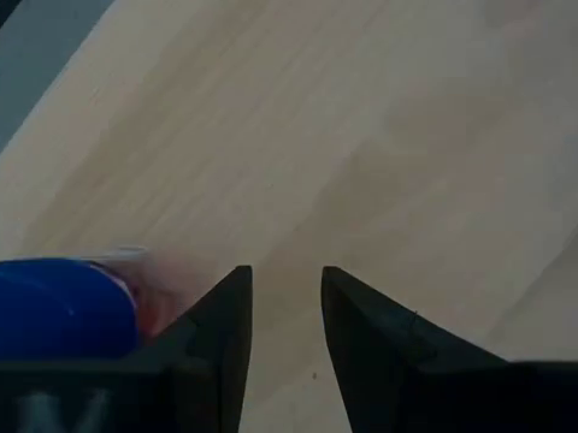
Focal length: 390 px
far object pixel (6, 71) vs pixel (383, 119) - Pixel (6, 71).
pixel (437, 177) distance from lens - 14.6 centimetres.
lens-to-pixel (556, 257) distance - 14.5 centimetres.
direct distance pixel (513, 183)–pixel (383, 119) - 5.1 centimetres.
